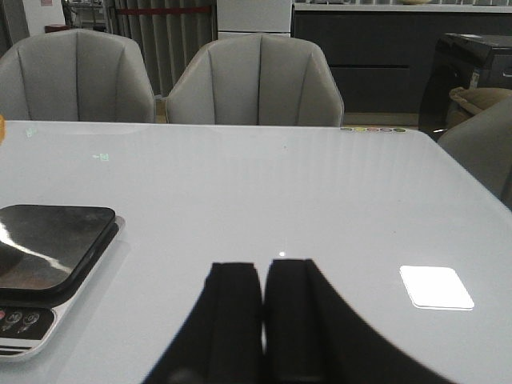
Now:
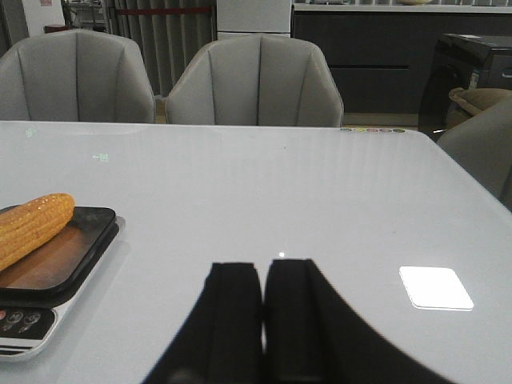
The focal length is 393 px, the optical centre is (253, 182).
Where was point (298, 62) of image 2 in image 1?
[298, 61]
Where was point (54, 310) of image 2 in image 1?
[53, 310]
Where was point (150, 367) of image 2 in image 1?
[149, 367]
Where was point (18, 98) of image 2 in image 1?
[18, 98]
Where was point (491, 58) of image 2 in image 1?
[492, 57]
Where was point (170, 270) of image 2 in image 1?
[170, 269]
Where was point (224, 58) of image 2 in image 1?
[224, 57]
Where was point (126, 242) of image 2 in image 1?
[126, 242]
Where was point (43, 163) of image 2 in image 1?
[43, 163]
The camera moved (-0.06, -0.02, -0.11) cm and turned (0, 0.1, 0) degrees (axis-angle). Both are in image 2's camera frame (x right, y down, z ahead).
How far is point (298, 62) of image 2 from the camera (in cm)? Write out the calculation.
Match in image 1: (298, 61)
Lens distortion: small
With the camera's turn undone = (298, 61) rotated by (0, -0.1, 0) degrees = (297, 61)
Parallax in x = 297 - 298 = -1 px, too small to triangulate
Depth by eye ≈ 108.6 cm
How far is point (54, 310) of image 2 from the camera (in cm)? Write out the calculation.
Match in image 1: (53, 310)
Lens distortion: small
With the camera's turn undone = (53, 310) rotated by (0, -0.1, 0) degrees = (52, 310)
Parallax in x = 52 - 54 = -2 px, too small to triangulate
Depth by eye ≈ 33.1 cm
